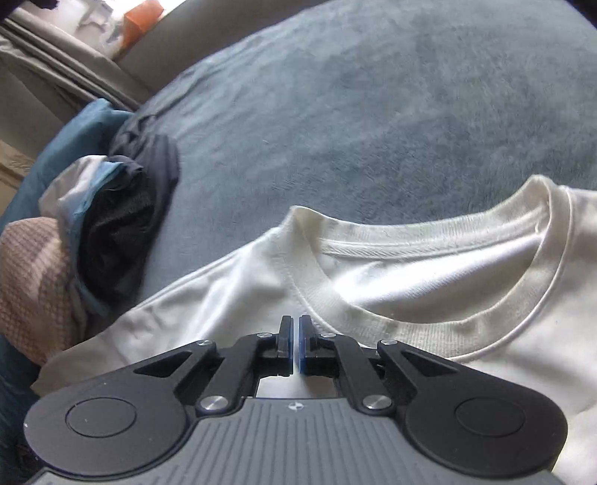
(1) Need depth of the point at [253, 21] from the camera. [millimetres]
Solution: roughly 820 millimetres
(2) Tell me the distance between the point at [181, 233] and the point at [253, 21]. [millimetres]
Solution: roughly 1080 millimetres
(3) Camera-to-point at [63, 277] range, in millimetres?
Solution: roughly 291 millimetres
